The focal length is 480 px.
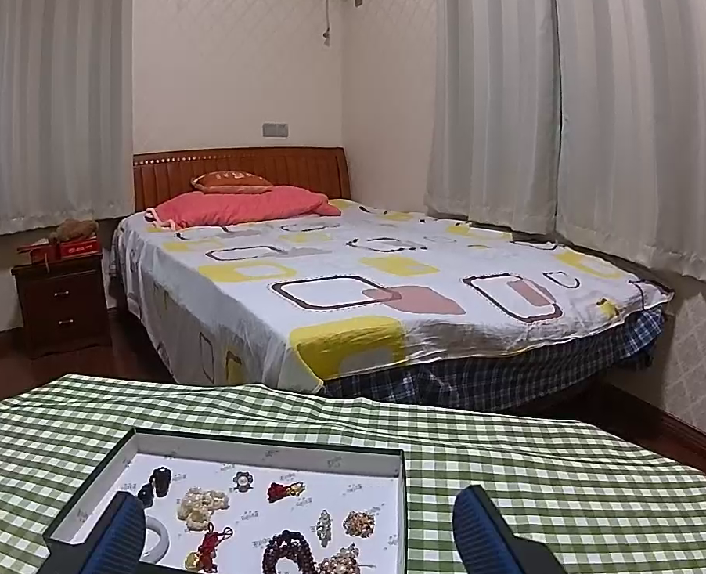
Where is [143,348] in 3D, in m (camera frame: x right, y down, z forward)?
(-1.017, 0.277, 2.172)

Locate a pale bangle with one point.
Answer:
(162, 536)

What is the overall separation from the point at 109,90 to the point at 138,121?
28.8 centimetres

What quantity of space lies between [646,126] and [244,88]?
88.39 inches

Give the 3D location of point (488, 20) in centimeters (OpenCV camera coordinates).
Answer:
(63.4, -122.9, 188.7)

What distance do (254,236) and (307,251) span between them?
422 mm

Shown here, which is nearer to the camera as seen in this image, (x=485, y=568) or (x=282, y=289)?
(x=485, y=568)

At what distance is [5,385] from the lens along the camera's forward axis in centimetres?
171.1

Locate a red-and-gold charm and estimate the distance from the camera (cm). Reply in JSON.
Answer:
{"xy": [208, 548], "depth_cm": 38.0}

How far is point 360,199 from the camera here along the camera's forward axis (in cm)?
310.8

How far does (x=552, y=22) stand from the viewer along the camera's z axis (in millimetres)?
1662

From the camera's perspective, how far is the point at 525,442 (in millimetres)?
624

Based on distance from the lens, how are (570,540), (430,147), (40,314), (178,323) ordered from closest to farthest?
(570,540)
(178,323)
(40,314)
(430,147)

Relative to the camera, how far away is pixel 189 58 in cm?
252.1

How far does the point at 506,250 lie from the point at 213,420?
133.8cm

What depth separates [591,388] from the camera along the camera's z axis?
172.5 centimetres

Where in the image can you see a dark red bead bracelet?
(292, 550)

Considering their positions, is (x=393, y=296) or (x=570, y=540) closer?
(x=570, y=540)

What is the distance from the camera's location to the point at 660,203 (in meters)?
1.398

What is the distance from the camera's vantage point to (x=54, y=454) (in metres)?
0.507
